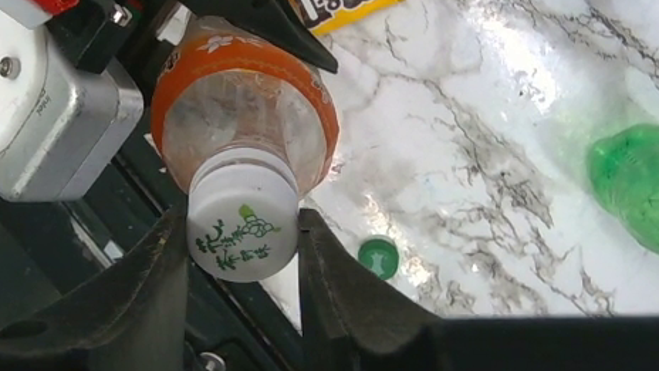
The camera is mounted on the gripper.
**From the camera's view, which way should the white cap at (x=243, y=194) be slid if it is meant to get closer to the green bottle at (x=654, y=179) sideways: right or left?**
right

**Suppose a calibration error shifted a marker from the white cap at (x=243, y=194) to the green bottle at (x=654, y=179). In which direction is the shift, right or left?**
right

